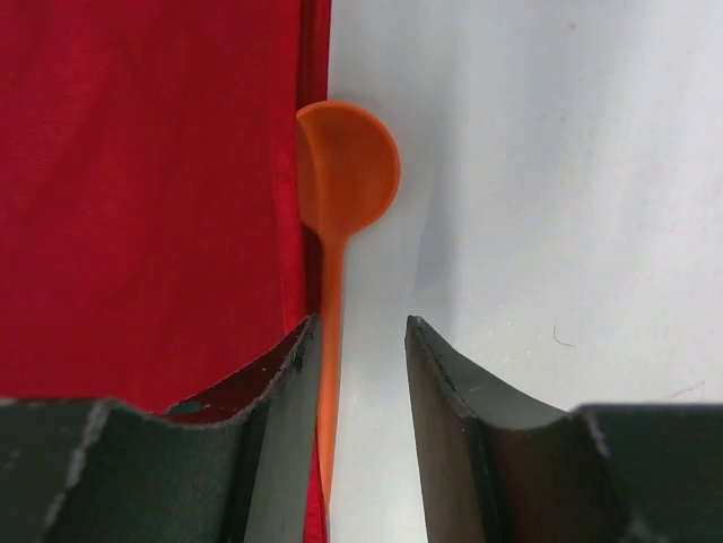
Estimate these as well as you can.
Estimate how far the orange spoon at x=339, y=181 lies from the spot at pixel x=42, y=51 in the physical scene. Approx. 4 inches
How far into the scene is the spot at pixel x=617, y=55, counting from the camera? Approx. 5 inches
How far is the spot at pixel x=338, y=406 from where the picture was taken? Approx. 7 inches
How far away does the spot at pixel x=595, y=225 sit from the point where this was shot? Approx. 6 inches
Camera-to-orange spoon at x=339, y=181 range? Approx. 6 inches
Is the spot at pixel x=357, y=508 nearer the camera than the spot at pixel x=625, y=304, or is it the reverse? The spot at pixel x=625, y=304
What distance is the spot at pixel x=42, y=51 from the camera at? Approx. 6 inches
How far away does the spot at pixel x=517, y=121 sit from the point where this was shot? Approx. 5 inches
